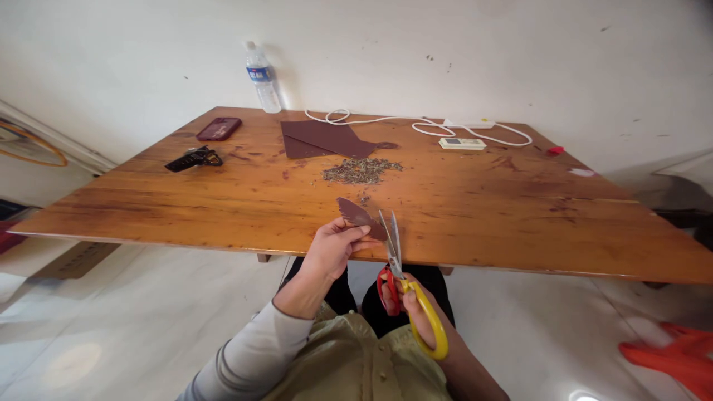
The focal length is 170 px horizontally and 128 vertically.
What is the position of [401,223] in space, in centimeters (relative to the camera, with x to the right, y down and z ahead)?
(9.6, 5.6, 32.3)

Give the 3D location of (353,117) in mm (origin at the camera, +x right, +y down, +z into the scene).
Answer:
(16, -396, 627)

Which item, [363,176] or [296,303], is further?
[363,176]

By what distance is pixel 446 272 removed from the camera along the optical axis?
89.6 cm

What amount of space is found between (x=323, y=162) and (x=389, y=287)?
375 mm

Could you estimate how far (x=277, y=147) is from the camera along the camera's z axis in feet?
1.577

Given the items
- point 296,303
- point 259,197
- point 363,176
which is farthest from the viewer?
point 363,176

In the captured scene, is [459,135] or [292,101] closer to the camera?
[459,135]

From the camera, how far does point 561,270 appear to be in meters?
0.287

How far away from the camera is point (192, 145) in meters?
0.482

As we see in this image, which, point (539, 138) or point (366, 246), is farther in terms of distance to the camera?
point (539, 138)

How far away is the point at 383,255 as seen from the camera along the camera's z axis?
283 millimetres

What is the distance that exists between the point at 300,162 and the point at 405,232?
0.327 metres

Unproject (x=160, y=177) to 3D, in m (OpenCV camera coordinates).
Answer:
(-0.426, -0.071, 0.393)

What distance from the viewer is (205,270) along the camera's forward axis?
2.750ft

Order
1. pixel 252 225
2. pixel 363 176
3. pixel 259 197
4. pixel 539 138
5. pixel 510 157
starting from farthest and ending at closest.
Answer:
pixel 539 138, pixel 510 157, pixel 363 176, pixel 259 197, pixel 252 225

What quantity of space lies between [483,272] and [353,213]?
0.996m

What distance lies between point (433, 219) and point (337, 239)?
208 mm

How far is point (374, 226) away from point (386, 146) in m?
0.358

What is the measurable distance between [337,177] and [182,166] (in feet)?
1.144

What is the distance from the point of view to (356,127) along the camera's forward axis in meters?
0.575

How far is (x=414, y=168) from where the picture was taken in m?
0.436

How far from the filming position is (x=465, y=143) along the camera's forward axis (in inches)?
19.48
